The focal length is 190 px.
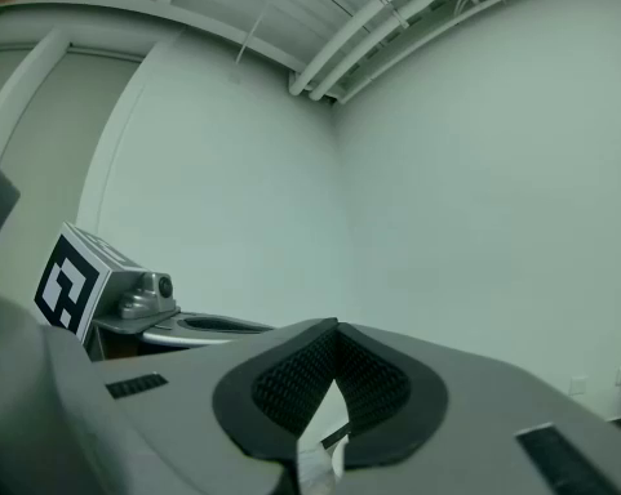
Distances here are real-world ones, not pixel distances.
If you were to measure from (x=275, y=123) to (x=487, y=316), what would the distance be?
1.632 m

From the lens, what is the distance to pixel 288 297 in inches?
40.73

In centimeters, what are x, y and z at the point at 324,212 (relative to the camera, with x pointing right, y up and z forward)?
(9.0, 23.2, 126.2)

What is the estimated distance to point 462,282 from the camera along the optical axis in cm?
74.8

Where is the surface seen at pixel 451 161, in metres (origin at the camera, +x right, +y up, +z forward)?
(0.698, 0.428, 0.762)

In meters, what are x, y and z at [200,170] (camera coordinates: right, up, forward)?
(-0.553, 0.364, 0.883)

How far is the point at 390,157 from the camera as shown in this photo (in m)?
1.065

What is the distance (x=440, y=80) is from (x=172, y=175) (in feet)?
5.000

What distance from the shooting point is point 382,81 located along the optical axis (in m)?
1.058

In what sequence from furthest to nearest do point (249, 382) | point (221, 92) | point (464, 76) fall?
point (221, 92) → point (464, 76) → point (249, 382)

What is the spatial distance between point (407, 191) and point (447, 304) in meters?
0.654

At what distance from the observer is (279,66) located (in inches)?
49.21

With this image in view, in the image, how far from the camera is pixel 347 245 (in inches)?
51.88

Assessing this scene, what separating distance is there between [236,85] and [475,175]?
1515mm

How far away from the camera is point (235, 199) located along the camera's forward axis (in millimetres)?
966

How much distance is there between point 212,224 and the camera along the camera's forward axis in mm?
890

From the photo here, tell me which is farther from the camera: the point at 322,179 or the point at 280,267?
the point at 322,179

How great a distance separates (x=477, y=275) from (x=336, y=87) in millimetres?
1655

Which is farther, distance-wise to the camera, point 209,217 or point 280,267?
point 280,267

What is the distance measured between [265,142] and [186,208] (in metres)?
0.606

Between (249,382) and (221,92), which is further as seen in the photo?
(221,92)

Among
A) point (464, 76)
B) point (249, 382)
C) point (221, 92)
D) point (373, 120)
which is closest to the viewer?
point (249, 382)

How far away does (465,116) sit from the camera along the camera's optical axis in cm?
66.2
